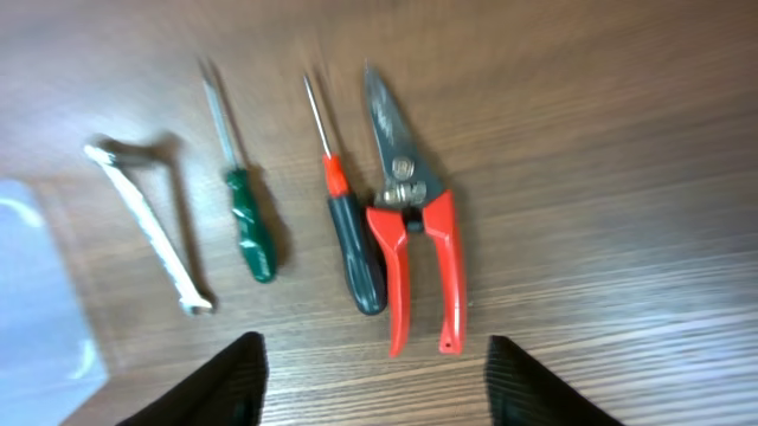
fingertips → the wrench near column 101, row 153:
8 in
tool tip to the pliers near column 415, row 207:
5 in
